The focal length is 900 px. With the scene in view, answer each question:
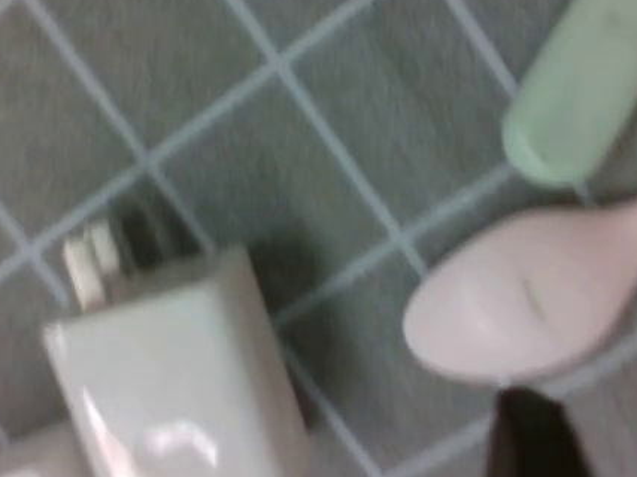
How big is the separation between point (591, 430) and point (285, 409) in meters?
0.075

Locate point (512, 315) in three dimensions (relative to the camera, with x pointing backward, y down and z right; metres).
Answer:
(-0.205, 0.017, 0.043)

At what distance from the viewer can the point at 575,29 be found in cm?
19.0

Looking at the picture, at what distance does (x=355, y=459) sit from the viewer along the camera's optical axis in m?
0.228

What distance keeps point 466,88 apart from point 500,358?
6.1cm

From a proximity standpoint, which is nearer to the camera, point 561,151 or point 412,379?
point 561,151

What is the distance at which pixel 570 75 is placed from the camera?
189 mm

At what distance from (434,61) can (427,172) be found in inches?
0.97

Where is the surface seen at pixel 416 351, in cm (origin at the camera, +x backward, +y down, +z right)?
(-21.2, 2.6, 2.3)

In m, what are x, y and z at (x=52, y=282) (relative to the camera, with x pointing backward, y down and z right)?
(-0.225, 0.011, -0.066)

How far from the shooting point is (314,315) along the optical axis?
0.717 ft

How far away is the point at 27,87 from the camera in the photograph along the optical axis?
8.32 inches

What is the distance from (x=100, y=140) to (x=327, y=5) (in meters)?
0.062

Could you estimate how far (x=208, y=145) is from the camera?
210 millimetres

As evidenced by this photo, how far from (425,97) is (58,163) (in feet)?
0.290

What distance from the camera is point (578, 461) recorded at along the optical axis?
3.78 inches

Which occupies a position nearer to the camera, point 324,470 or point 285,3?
point 285,3

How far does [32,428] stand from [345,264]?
95 millimetres

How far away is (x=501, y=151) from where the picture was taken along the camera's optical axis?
203 mm

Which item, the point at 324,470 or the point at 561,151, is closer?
the point at 561,151

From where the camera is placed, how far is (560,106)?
0.191 metres
